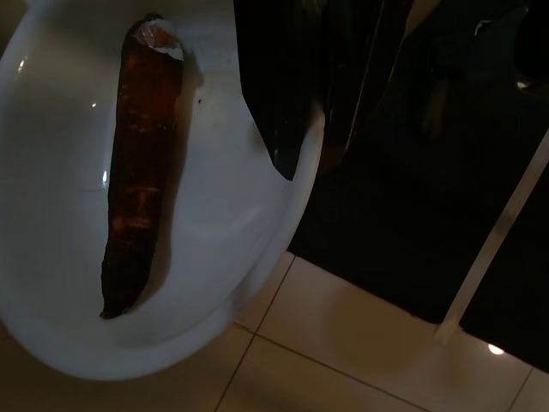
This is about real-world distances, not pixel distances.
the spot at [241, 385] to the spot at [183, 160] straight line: 70.2 centimetres
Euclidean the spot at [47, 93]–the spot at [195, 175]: 8.1 centimetres
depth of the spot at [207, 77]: 14.5 centimetres
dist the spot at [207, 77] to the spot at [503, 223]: 74.5 centimetres
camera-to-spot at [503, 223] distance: 69.5 centimetres
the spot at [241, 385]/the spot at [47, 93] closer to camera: The spot at [47, 93]
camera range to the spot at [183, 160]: 14.2 centimetres
